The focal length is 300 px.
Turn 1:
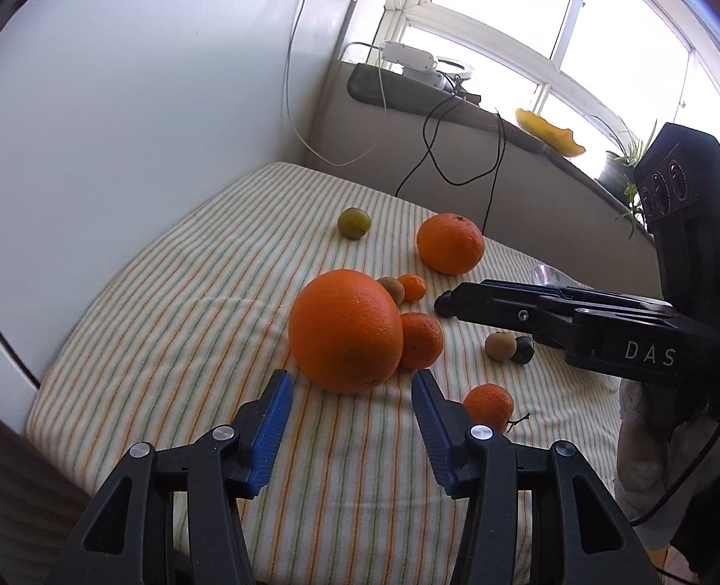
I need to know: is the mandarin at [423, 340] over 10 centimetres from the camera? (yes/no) yes
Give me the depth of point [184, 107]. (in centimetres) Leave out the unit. 17.9
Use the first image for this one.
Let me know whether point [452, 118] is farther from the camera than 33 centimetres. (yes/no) yes
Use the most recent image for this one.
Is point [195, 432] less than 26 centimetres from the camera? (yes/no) yes
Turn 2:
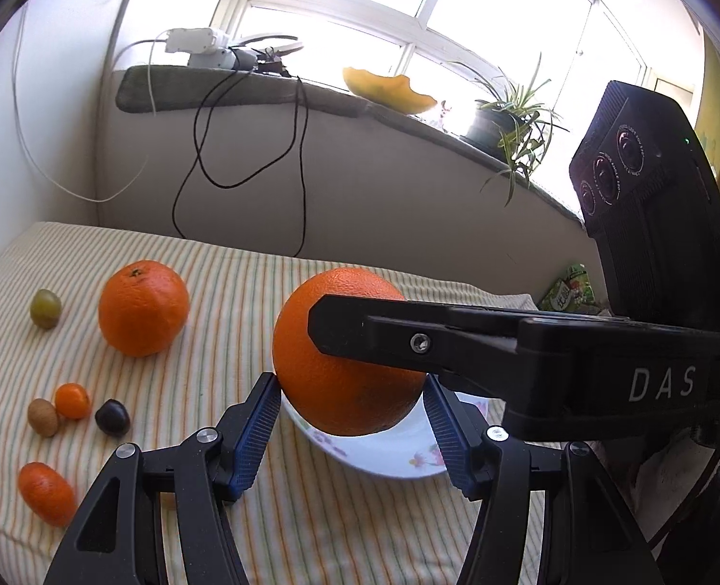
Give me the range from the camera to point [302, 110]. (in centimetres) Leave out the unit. 37.9
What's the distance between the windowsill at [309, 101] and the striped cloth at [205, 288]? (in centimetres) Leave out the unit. 32.1
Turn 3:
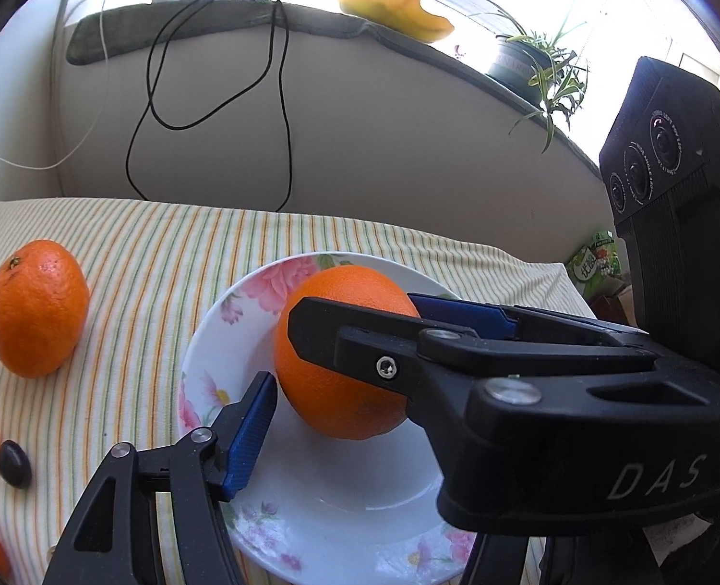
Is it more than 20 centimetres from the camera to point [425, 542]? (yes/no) no
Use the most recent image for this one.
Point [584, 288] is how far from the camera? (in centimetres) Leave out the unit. 62.5
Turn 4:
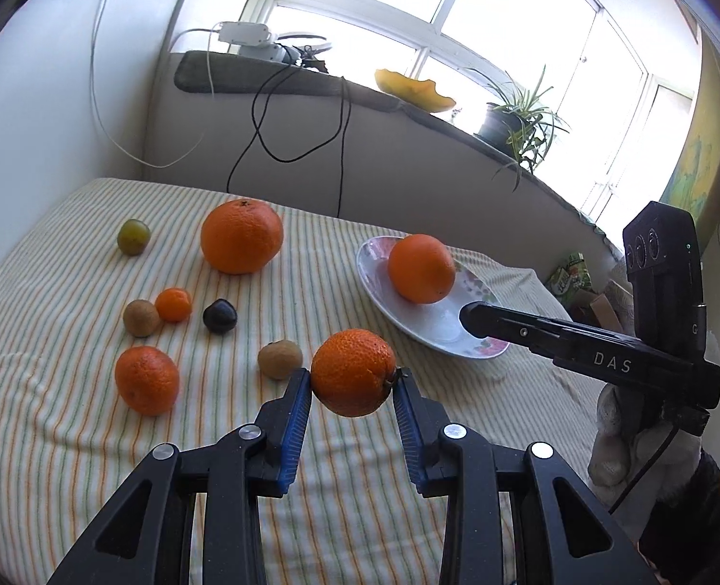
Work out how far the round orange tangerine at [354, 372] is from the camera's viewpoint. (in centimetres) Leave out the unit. 10.5
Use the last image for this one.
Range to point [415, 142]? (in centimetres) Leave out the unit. 52.3
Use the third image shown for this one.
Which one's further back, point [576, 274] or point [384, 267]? point [576, 274]
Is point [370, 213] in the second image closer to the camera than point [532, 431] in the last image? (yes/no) no
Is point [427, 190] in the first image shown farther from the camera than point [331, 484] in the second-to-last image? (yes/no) yes
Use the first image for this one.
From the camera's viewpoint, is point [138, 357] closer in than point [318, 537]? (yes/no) no
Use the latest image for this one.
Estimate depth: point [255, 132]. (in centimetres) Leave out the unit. 41.7
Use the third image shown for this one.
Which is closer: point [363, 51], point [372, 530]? point [372, 530]
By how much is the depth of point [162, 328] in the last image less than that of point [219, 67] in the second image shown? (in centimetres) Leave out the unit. 15.9
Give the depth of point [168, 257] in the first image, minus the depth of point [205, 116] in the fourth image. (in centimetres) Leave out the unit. -20.0
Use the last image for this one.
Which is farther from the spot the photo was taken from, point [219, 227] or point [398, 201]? point [398, 201]
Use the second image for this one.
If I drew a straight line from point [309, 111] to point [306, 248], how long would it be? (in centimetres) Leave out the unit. 25.8
